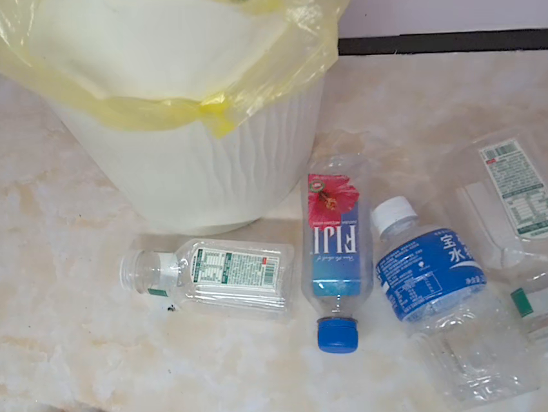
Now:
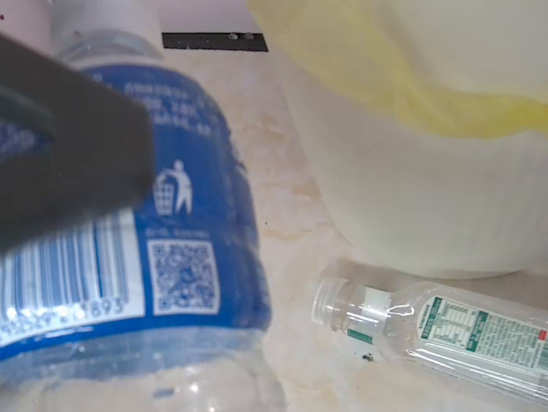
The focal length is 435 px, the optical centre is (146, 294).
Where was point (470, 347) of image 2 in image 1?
[224, 280]
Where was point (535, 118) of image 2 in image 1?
[191, 112]
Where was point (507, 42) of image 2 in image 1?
[145, 66]
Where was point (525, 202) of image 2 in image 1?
[229, 168]
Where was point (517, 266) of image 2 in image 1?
[256, 215]
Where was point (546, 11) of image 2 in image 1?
[155, 47]
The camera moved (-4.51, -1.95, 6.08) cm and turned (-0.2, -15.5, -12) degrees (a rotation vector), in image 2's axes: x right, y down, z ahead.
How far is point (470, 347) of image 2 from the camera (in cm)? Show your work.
Match in image 1: (224, 280)
Lens distortion: small
Corrected for the turn = (224, 280) rotated by (0.2, 15.5, 12) degrees = (356, 308)
Disparity in x = 356 − 470 = -114 px
Pixels from centre = 356 − 146 = 210 px
Depth = (focal length × move right − pixels from centre × move ahead) ÷ disparity = (435 × (-4.51) − 210 × 6.08) ÷ (-114) = (-1961.85 − 1276.8) ÷ (-114) = -3238.65 ÷ (-114) = 28.4 cm
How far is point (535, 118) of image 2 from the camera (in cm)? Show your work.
Match in image 1: (191, 112)
Lens distortion: small, but non-square pixels can throw off triangulation
Depth by eye ≈ 17.7 cm
